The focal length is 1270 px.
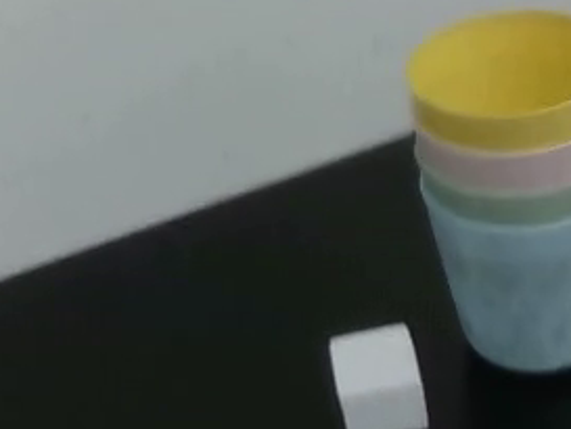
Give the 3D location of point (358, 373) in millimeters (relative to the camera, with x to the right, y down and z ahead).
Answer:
(30, 65, 530)

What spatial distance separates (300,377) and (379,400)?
2.31 inches

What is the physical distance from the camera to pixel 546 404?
535mm

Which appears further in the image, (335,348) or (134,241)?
(134,241)

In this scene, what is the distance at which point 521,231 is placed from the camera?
49.1 cm

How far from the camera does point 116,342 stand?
24.36 inches

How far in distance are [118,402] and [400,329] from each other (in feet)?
0.442

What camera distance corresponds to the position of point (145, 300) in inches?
25.25

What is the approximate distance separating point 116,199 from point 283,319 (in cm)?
12.8

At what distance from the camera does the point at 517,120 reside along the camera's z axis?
0.462 m

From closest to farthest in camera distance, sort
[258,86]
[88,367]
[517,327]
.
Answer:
[517,327]
[88,367]
[258,86]

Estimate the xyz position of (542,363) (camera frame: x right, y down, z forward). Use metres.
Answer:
(0.106, 0.061, 0.543)

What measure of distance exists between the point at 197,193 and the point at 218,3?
11.4 cm

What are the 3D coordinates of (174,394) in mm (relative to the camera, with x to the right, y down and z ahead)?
(-50, 81, 579)

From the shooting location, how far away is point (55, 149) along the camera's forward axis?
65.1 cm

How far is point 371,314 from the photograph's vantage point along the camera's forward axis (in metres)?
0.601

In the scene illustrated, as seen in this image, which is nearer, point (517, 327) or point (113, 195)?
point (517, 327)

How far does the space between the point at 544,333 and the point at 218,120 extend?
22.7cm

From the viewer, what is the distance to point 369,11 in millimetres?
680

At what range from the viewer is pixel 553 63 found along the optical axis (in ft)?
1.671

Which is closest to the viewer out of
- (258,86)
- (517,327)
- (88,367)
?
(517,327)

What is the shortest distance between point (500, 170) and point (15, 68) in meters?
0.261

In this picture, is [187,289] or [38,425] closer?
[38,425]
